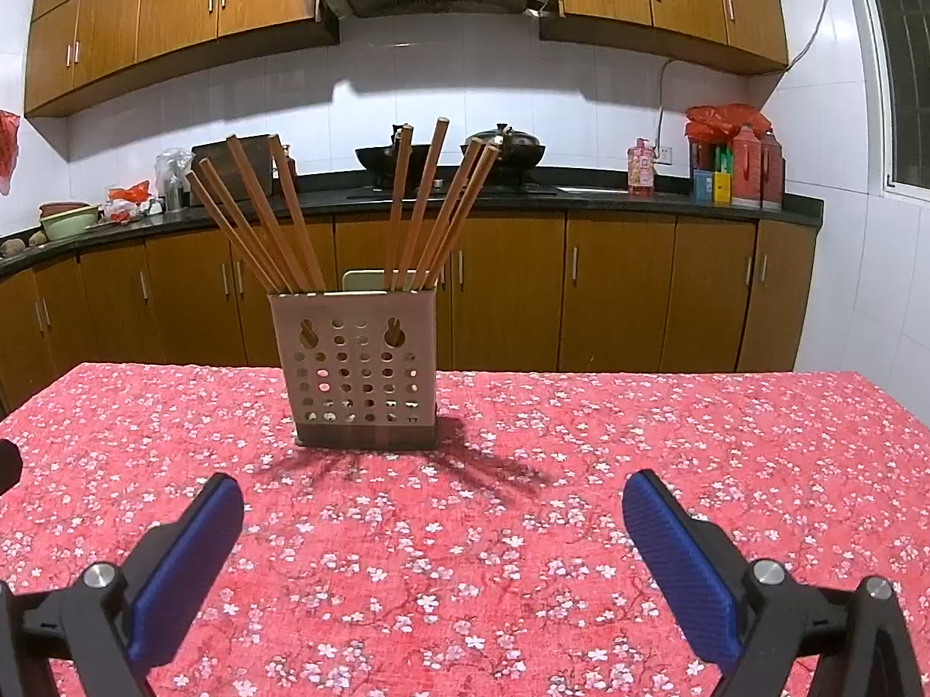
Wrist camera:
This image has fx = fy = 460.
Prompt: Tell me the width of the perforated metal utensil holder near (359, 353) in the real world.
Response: 4.9 inches

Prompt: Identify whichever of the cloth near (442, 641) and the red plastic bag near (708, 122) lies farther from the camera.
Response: the red plastic bag

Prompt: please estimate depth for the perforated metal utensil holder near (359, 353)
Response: 14.1 inches

